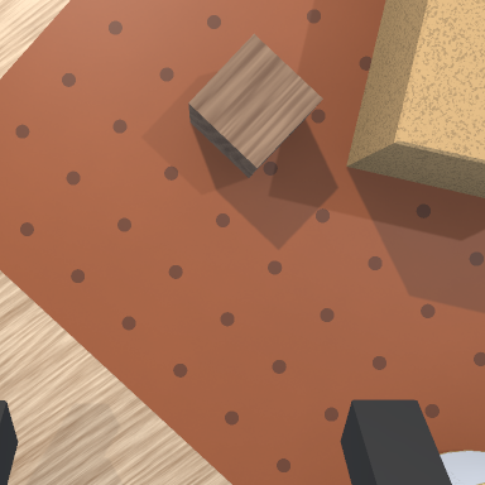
Looking at this frame, how far are the fingertips from the cube @ (251,105)?
a: 908 mm b: 453 mm c: 113 mm d: 226 mm

c

How far away from the fingertips is the surface at (428,301)?
a: 143 mm b: 245 mm

a

I need the distance between the fingertips and the surface at (262,27).
a: 1607 mm b: 160 mm c: 345 mm d: 745 mm

b

Does the surface at (291,318) appear on the left or right relative to the tool tip?
a: left b: right

b

